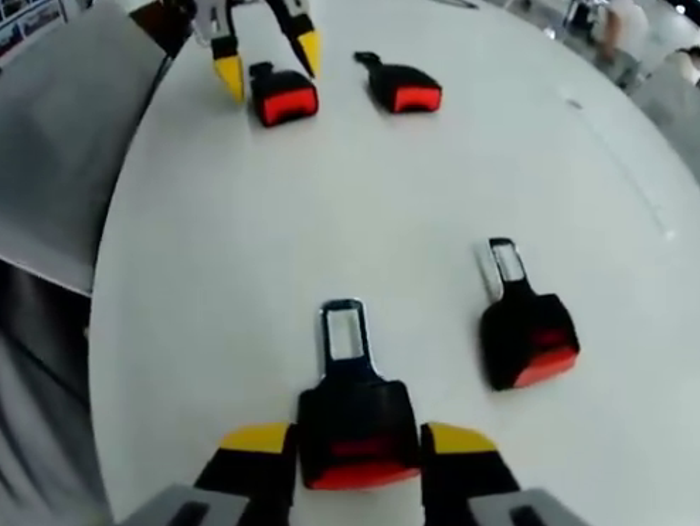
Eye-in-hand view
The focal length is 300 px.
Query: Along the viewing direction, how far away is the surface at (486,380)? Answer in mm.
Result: 140 millimetres.
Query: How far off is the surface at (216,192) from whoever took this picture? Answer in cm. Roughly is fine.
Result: I'd say 19 centimetres.
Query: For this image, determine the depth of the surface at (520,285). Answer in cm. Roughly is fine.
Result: Around 15 centimetres.
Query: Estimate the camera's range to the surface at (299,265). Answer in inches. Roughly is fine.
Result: It's roughly 7 inches from the lens.
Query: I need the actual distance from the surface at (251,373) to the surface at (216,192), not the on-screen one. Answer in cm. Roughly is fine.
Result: Straight line: 13 centimetres.
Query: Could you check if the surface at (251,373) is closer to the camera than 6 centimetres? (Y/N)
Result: N.
